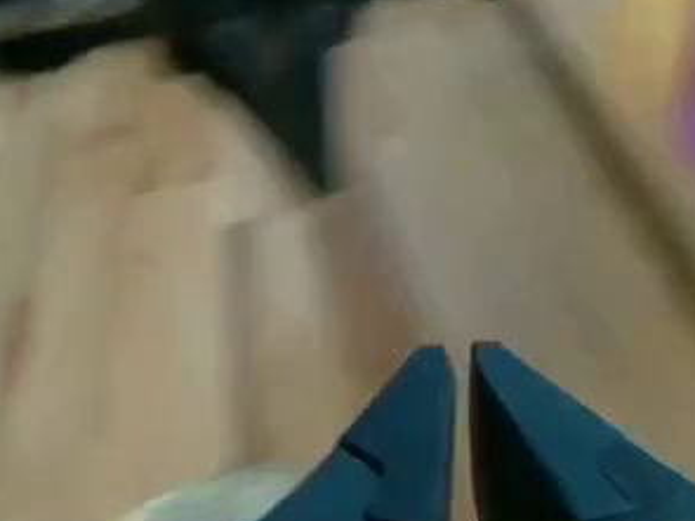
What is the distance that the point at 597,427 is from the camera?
7.6 cm

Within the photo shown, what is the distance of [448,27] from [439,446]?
0.479m

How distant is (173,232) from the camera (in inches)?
15.72

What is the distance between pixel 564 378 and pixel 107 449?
183 mm

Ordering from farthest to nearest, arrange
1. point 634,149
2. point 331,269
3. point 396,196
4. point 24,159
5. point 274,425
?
point 24,159, point 396,196, point 331,269, point 634,149, point 274,425

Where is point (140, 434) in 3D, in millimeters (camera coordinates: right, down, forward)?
(-82, 69, 311)

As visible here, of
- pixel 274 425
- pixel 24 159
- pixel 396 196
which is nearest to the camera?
pixel 274 425

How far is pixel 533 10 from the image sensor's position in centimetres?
43.2

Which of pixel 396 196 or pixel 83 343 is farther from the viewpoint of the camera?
pixel 396 196

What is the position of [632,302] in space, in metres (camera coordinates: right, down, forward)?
(0.123, 0.018, 0.324)

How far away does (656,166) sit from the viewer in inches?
12.56

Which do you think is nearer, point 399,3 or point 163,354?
point 163,354

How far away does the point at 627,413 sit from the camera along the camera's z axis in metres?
0.286

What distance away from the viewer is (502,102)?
443mm

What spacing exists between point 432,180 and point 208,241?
4.71 inches

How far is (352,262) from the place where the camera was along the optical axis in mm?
366

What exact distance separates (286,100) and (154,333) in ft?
0.518

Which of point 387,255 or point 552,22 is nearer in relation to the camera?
point 387,255

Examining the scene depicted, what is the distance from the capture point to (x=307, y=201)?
402mm

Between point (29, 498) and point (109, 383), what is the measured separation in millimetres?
55

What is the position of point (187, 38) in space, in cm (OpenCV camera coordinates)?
(-5.0, -7.0, 24.2)

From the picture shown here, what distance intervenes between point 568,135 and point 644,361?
155 millimetres

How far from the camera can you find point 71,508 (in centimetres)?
29.1
